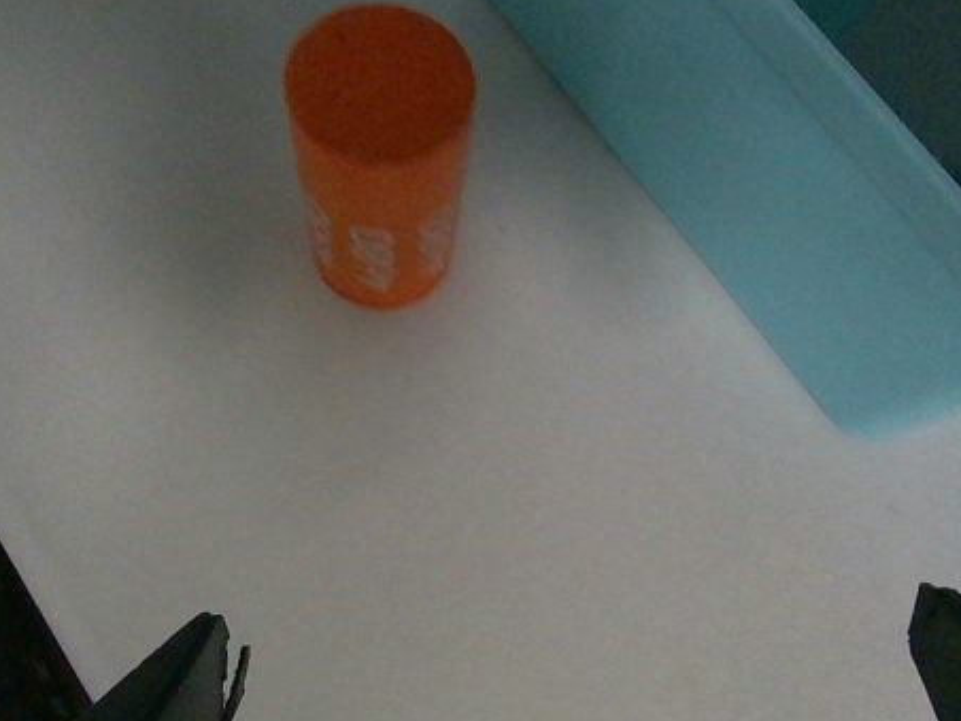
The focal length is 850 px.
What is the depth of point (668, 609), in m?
0.263
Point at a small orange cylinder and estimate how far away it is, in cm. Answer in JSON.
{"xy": [379, 81], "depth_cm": 20.5}
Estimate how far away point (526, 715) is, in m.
0.249
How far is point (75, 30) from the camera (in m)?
0.291
